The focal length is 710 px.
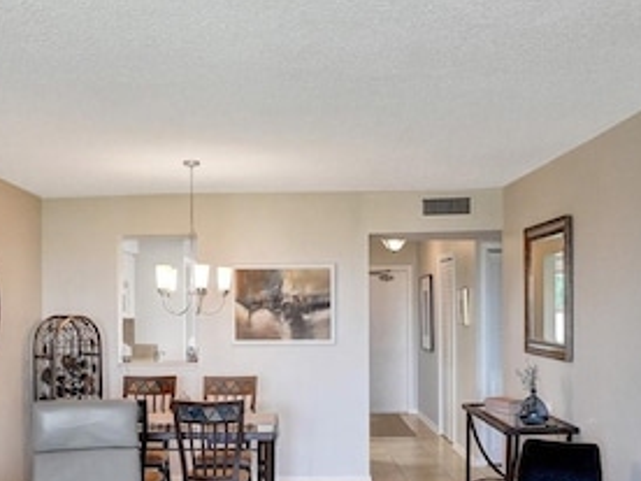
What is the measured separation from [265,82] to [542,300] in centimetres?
291

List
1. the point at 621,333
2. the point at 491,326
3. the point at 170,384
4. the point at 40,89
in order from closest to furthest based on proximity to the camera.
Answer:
the point at 40,89
the point at 621,333
the point at 170,384
the point at 491,326

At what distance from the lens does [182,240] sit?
22.5ft

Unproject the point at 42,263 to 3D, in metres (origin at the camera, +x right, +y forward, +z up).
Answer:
(-2.45, 6.19, -0.22)

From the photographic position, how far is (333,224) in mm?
6285

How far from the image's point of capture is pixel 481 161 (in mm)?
4996

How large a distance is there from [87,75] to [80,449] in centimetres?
190

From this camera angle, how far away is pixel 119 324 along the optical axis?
20.1 ft

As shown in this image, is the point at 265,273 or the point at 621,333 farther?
the point at 265,273

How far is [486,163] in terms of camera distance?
5079mm

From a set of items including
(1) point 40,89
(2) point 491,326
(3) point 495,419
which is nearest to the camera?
(1) point 40,89

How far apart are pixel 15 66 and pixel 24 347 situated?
11.4 feet

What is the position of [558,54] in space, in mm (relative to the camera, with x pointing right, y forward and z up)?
(922, 2873, 709)

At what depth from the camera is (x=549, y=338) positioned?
496 cm

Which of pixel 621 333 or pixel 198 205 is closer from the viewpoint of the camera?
pixel 621 333

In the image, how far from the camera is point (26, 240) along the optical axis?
5872 mm

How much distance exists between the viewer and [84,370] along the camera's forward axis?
5.95 metres

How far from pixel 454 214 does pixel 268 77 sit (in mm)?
3490

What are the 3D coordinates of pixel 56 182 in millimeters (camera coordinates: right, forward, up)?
(-2042, 5492, 431)

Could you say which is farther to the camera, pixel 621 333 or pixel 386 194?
pixel 386 194

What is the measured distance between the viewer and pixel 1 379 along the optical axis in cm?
523

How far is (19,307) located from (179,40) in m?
3.85

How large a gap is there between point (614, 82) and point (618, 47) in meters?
0.46
